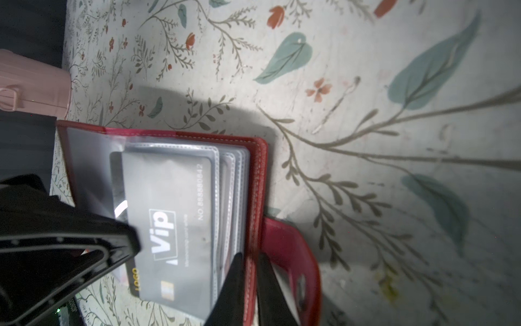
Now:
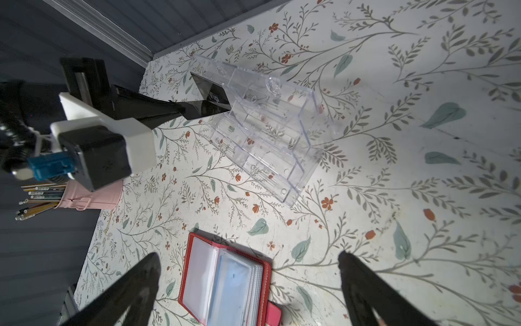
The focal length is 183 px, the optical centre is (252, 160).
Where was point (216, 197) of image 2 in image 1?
[190, 35]
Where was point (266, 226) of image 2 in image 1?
[304, 48]
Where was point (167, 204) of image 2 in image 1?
[117, 86]
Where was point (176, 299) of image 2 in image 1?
hidden
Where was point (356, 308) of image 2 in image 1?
on the gripper
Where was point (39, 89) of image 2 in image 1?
moved
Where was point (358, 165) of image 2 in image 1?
out of view
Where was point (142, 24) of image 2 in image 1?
out of view
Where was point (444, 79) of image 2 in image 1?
out of view
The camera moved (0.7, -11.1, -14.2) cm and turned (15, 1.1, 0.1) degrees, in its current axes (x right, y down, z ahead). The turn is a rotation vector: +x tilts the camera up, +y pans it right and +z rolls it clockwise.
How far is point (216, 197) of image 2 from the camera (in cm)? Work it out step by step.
In image 1: (190, 35)
Lens distortion: small, but non-square pixels can throw off triangulation
Depth by eye ≈ 31.0 cm
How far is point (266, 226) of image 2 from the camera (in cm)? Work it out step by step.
In image 1: (304, 48)
Lens distortion: small, but non-square pixels can throw off triangulation
Depth by eye ≈ 24.8 cm
